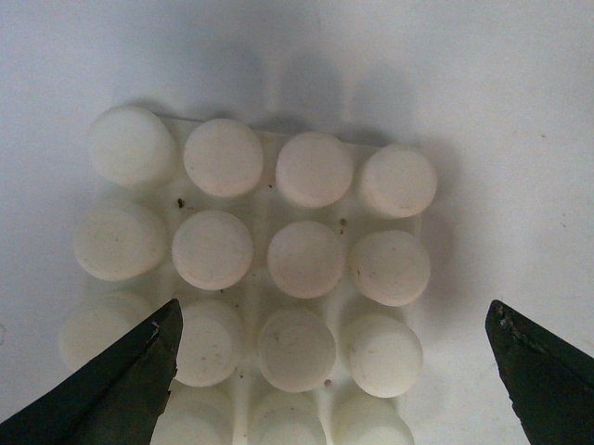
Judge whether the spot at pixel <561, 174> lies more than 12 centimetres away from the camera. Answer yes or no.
yes
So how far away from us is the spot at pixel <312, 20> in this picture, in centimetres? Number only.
15.2
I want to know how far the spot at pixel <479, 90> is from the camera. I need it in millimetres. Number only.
154
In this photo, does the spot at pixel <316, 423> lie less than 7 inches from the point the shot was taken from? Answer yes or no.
yes
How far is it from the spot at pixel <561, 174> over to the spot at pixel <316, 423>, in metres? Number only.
0.141
